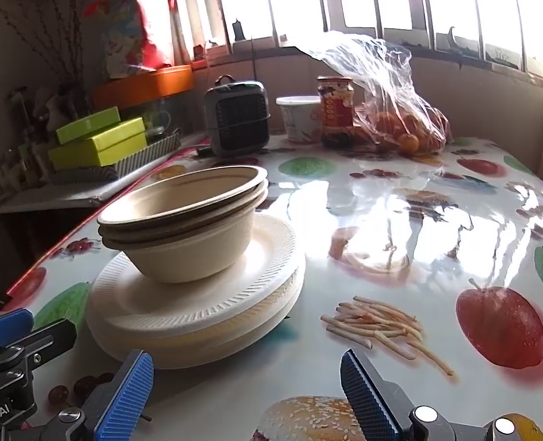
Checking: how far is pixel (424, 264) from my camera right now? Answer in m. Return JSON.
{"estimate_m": 0.228}
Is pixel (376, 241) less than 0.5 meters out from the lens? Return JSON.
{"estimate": true}
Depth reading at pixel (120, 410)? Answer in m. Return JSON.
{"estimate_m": 0.069}
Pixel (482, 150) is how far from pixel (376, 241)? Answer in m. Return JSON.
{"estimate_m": 0.474}
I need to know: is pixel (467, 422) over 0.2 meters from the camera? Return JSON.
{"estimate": false}
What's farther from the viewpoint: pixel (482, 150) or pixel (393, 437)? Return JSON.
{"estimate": "pixel (482, 150)"}
